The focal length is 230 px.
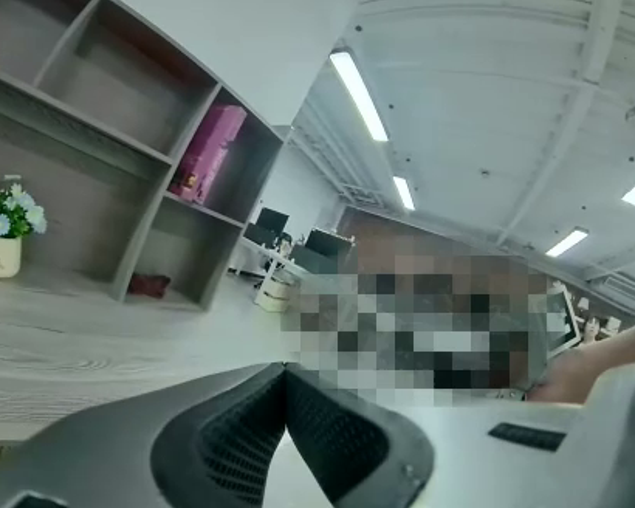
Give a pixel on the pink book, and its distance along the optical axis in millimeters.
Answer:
(206, 152), 454 millimeters

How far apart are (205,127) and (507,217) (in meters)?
4.653

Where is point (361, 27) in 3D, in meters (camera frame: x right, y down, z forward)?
(0.435, -1.925, 1.486)

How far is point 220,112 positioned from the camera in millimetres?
459

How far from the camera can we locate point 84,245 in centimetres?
40.2

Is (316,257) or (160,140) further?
(316,257)

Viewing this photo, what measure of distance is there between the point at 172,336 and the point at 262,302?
280.4cm

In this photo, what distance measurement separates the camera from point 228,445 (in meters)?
0.062

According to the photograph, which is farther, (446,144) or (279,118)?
(446,144)

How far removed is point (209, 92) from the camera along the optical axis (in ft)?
1.367

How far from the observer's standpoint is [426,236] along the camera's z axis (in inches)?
184.38

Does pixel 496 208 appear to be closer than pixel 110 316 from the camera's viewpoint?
No

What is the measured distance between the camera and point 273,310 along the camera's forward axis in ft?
10.391

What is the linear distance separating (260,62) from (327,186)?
4.467 metres

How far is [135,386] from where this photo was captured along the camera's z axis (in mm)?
261

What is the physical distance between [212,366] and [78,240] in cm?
43.8

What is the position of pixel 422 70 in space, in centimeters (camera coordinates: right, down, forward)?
(100.8, -166.2, 171.9)

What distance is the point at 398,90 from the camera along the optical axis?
6.848ft
